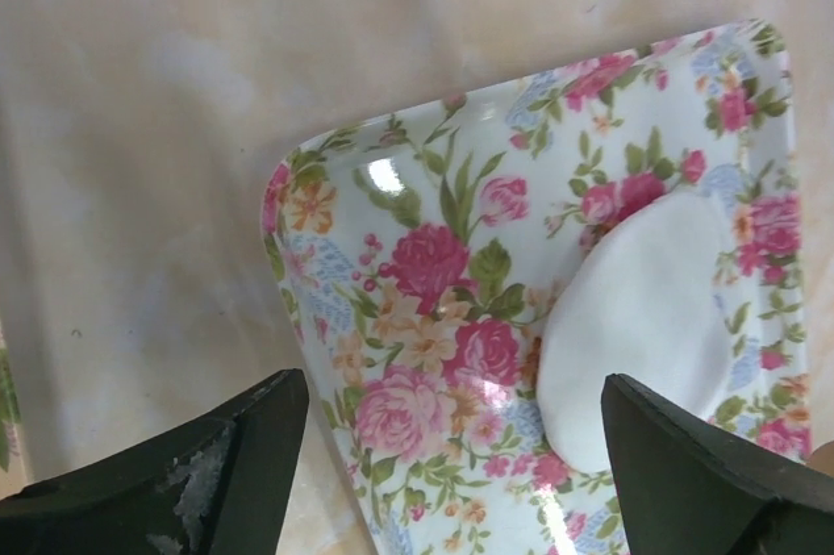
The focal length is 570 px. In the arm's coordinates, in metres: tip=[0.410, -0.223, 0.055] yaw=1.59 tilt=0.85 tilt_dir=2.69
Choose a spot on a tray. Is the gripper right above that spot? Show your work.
Tray: at (442, 207)
Where the gripper would land: (399, 362)
Gap right in the picture ~ 0.014 m
Gap up in the picture ~ 0.049 m
Picture right, in the arm's axes = (cos(yaw), sin(yaw)) = (cos(1.59), sin(1.59)) = (-0.019, 1.000)
Picture up, in the arm's axes = (-sin(yaw), cos(yaw)) = (-1.000, -0.019)
Move = gap right * picture right + gap up * picture up = 0.014 * (-0.019, 1.000) + 0.049 * (-1.000, -0.019) = (-0.049, 0.013) m
Target = tip + move = (0.410, -0.223) + (-0.049, 0.013) = (0.361, -0.210) m
Length of the move = sqrt((-0.049)**2 + 0.013**2) = 0.051 m
Lined up (within 0.02 m)? 0.051 >= 0.02, so no
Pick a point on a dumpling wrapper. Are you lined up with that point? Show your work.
Dumpling wrapper: at (636, 325)
Where the gripper would land: (399, 362)
Gap right in the picture ~ 0.090 m
Gap up in the picture ~ 0.007 m
Picture right, in the arm's axes = (cos(yaw), sin(yaw)) = (cos(1.59), sin(1.59)) = (-0.019, 1.000)
Picture up, in the arm's axes = (-sin(yaw), cos(yaw)) = (-1.000, -0.019)
Move = gap right * picture right + gap up * picture up = 0.090 * (-0.019, 1.000) + 0.007 * (-1.000, -0.019) = (-0.009, 0.090) m
Target = tip + move = (0.410, -0.223) + (-0.009, 0.090) = (0.401, -0.133) m
Length of the move = sqrt((-0.009)**2 + 0.090**2) = 0.090 m
Lined up (within 0.02 m)? 0.090 >= 0.02, so no
